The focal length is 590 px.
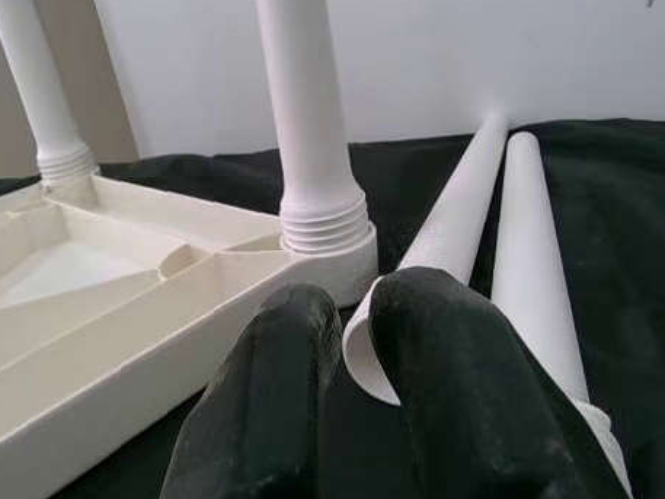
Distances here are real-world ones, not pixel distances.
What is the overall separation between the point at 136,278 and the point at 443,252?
0.155 meters

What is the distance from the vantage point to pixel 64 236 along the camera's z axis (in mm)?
450

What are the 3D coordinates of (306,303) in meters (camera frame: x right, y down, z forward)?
(-0.004, 0.008, 0.086)

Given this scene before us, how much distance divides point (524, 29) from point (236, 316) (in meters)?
0.370

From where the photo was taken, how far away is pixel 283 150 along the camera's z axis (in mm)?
292

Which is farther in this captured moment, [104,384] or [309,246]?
[309,246]

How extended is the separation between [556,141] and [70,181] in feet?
1.335

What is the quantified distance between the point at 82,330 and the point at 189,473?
207 mm

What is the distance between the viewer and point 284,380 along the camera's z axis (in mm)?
68

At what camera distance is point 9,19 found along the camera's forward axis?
0.446 meters

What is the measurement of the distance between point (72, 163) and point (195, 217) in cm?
16.9

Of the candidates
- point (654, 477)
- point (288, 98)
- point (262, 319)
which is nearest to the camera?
point (262, 319)

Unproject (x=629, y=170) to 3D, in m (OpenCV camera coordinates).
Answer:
(0.219, -0.059, 0.445)

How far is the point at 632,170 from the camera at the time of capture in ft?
1.457

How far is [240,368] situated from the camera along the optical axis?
7.0 cm

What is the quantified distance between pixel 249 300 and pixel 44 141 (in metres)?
0.312

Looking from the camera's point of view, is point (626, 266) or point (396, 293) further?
point (626, 266)

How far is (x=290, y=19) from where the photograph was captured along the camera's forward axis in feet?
0.845

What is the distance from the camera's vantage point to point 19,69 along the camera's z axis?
45.5cm

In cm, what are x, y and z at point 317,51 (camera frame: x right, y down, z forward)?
(-0.7, -9.0, 26.7)

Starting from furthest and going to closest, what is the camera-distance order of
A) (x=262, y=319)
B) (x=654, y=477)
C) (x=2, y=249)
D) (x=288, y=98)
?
(x=2, y=249) > (x=288, y=98) > (x=654, y=477) > (x=262, y=319)

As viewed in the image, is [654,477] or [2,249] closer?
[654,477]

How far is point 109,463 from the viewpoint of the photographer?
0.729 feet
